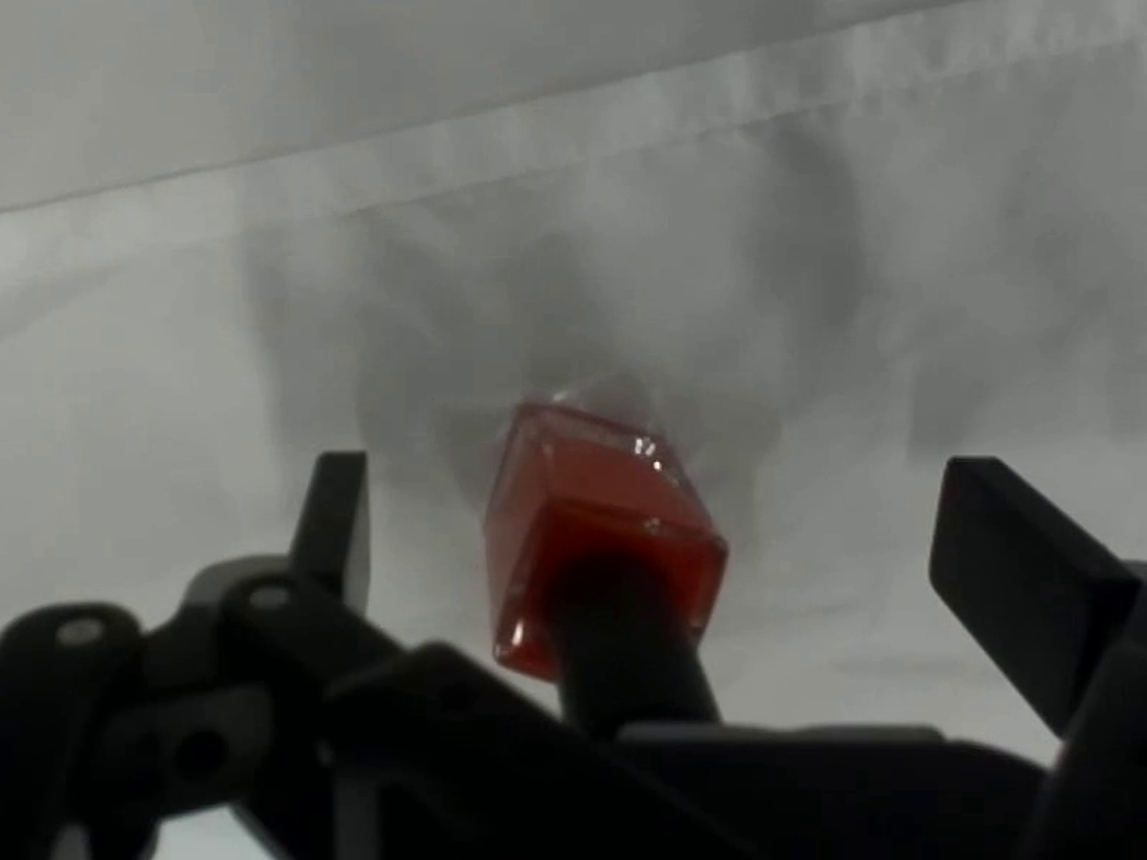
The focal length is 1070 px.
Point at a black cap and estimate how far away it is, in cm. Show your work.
Position in the image: (632, 670)
Endpoints: (557, 661), (686, 634)
Span in pixels = sqrt((686 - 557)^2 + (661 - 634)^2) = 132 px
True span ≈ 1.6 cm
Distance = focal length * true span / span in pixels = 1070 * 1.6 / 132 = 13.0 cm
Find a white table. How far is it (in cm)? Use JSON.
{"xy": [29, 395], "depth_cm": 18.2}
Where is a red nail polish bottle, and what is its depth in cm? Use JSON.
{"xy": [610, 497], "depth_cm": 14.7}
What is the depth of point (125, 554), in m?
0.190
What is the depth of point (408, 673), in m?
0.095
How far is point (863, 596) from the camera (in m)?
0.192
